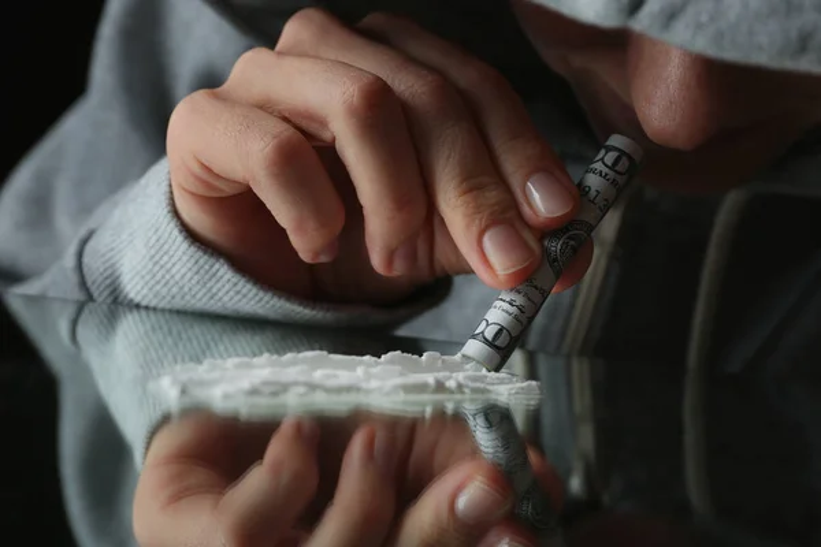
The camera sees the rolled banknote located at 556,256 at a depth of 351 millimetres.
The white powder located at 340,384 and the surface at 739,324 are 213 millimetres apart.
In camera coordinates, the white powder has a depth of 299 millimetres.
